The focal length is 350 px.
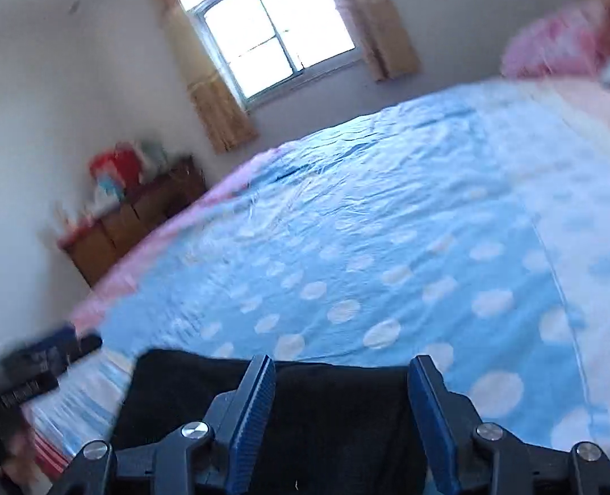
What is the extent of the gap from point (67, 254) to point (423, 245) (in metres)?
2.567

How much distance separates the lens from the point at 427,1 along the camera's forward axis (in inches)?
69.34

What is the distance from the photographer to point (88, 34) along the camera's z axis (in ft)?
7.863

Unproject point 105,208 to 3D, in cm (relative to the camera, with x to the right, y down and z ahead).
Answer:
(-131.1, -27.3, 202.5)

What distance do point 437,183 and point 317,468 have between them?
0.419m

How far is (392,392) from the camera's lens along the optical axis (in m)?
0.161

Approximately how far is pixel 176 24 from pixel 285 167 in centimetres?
204.9

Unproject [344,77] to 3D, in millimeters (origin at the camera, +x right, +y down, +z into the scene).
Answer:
(250, -1187, 2220)

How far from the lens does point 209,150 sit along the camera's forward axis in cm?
274.1

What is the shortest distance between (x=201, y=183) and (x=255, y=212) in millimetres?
2244

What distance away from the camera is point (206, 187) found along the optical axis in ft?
9.401

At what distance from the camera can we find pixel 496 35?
1.724 metres

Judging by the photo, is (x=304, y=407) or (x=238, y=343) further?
(x=238, y=343)

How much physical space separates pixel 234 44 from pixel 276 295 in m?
2.614

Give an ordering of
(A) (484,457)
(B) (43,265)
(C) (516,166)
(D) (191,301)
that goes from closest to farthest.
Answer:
(A) (484,457), (C) (516,166), (D) (191,301), (B) (43,265)

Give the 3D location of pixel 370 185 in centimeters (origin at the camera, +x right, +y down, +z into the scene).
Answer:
(10.8, -10.6, 57.8)

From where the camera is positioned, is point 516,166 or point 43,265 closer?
point 516,166

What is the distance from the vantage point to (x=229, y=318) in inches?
16.09

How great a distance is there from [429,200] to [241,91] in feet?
8.117

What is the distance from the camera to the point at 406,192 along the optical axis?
49.0 cm

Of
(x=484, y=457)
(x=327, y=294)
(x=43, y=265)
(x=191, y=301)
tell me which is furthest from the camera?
(x=43, y=265)

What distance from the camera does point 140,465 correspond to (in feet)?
0.215

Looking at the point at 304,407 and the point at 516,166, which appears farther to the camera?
the point at 516,166
